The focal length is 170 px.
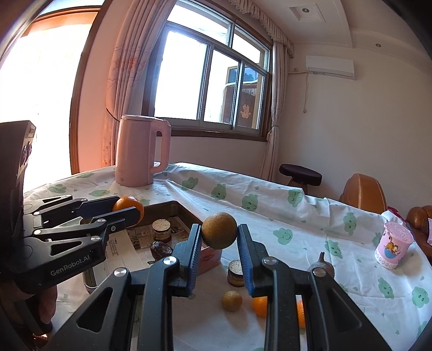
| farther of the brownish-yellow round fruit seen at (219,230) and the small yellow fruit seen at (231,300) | the small yellow fruit |
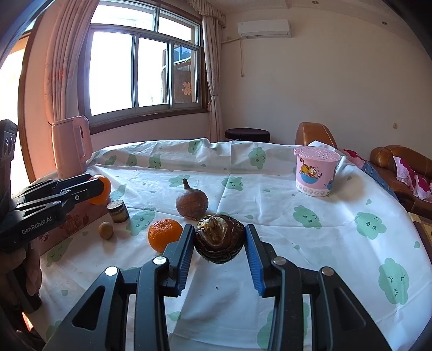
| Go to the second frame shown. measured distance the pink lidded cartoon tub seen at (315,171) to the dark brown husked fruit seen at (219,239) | 10.2 inches |
